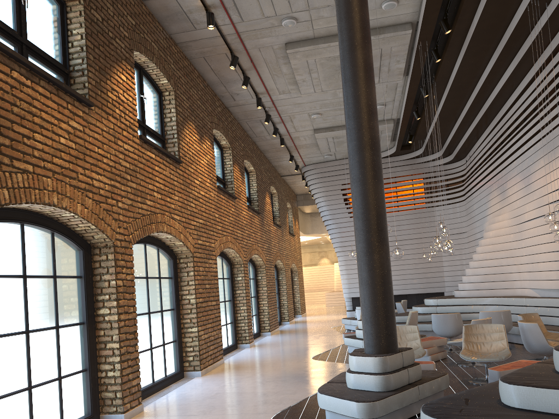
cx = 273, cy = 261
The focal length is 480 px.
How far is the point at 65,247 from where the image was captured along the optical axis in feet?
18.6

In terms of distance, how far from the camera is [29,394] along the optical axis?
4.87 m

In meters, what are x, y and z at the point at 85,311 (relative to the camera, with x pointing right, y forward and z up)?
(-2.30, 5.90, -0.62)

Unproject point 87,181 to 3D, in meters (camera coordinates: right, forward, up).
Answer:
(-2.16, 5.55, 0.92)

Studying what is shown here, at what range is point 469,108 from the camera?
1196 cm

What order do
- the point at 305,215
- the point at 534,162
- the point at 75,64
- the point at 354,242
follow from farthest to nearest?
the point at 305,215
the point at 354,242
the point at 534,162
the point at 75,64

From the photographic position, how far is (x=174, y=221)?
26.6 feet

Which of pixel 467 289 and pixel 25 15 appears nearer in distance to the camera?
pixel 25 15

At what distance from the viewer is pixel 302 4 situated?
26.1ft

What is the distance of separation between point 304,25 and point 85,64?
440 cm

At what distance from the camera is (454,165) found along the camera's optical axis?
16.9 metres

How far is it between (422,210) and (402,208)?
69 cm

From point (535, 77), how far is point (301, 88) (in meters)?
4.79

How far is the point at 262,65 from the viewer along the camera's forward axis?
32.9ft

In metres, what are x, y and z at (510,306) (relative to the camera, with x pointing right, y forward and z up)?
(5.18, 10.56, -1.00)

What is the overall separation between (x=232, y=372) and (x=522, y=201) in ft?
23.5

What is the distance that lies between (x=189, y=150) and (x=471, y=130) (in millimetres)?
8311

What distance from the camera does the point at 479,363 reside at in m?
7.95

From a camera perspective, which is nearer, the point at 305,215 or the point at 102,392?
the point at 102,392

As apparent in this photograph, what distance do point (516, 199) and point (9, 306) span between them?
10.3m

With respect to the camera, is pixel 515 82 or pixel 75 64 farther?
pixel 515 82

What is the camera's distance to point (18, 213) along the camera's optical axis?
15.9 feet

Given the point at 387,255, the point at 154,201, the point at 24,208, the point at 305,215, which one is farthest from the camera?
the point at 305,215
